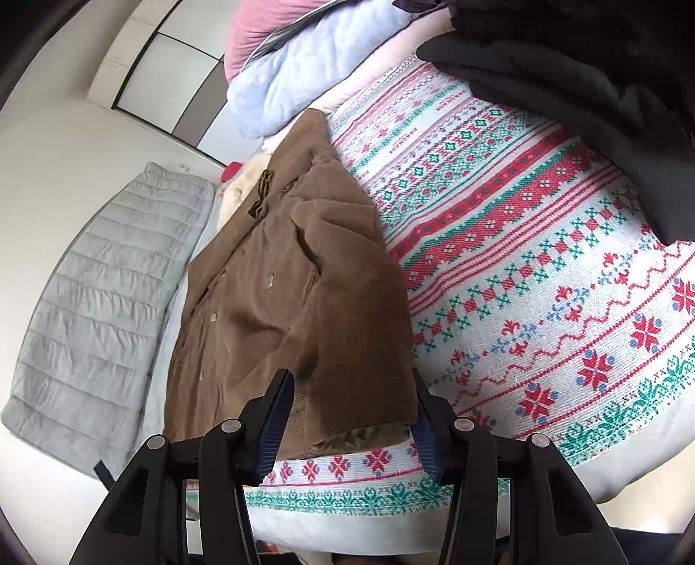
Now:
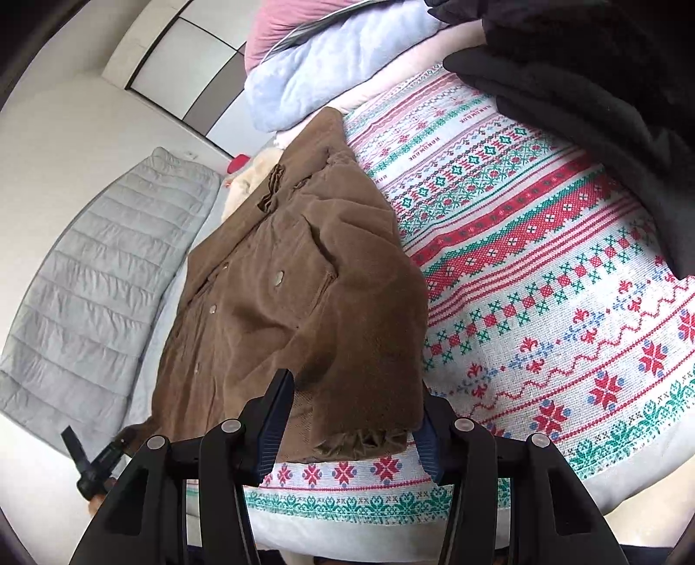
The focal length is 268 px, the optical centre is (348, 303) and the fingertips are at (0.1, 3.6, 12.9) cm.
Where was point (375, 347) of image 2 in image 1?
[360, 344]
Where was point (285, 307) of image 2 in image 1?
[276, 309]
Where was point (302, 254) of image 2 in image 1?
[289, 256]
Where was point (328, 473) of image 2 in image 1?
[325, 467]
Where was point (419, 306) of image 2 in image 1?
[400, 301]
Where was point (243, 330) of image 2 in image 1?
[239, 336]
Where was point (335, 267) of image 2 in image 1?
[318, 267]
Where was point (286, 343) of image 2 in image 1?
[278, 345]
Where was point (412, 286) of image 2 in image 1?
[393, 281]
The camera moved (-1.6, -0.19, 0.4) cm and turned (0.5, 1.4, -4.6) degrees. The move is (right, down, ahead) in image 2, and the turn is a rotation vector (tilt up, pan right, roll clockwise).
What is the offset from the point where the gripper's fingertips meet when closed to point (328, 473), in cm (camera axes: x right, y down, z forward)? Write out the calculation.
Same point in image 1: (325, 467)
Lens distortion: too large to triangulate
Estimated depth ~ 15.5 cm
Right of the camera ~ -1.3 cm
Down from the camera ~ 11.5 cm
From the fingertips = (right, down, depth) - fingertips = (-1.3, 11.5, 15.5) - (0.1, 3.6, 12.9) = (-1.4, 7.9, 2.6) cm
Would closing now pinch that exact spot? no
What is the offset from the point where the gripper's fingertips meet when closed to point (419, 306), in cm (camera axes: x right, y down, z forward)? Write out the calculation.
Same point in image 1: (400, 301)
Lens distortion: too large to triangulate
Estimated depth ~ 14.5 cm
Right of the camera ~ 4.0 cm
Down from the camera ~ 0.2 cm
From the fingertips = (right, down, depth) - fingertips = (4.0, 0.2, 14.5) - (0.1, 3.6, 12.9) = (3.9, -3.4, 1.6) cm
Would closing now pinch that exact spot? no
